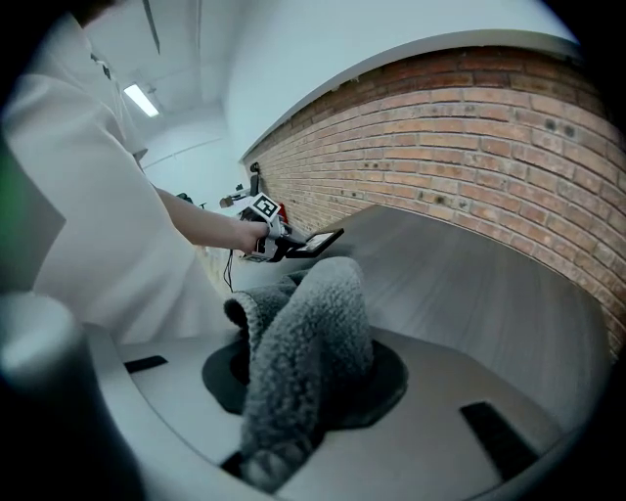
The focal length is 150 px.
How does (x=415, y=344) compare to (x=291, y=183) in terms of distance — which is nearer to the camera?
(x=415, y=344)

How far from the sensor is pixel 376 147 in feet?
2.081

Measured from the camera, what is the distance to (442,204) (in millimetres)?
490

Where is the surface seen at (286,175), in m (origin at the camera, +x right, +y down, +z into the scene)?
(-0.288, -0.856, 1.648)

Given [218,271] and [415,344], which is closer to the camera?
[415,344]

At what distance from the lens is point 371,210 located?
0.723m

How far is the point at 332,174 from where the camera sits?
1007 millimetres

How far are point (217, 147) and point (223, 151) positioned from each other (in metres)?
0.182

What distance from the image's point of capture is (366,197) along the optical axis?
84.0cm

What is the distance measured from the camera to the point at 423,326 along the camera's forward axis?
23.0cm

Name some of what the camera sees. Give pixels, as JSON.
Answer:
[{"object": "cloth", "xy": [314, 293]}]

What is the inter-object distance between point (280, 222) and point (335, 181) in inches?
31.12

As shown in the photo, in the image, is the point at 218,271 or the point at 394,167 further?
the point at 218,271

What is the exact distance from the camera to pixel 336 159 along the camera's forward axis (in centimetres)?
89.9

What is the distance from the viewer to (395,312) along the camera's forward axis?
272 mm

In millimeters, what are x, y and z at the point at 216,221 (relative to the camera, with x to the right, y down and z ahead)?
(-197, -55, 279)

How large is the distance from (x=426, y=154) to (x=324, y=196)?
0.830 meters

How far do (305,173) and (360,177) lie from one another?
2.106 feet
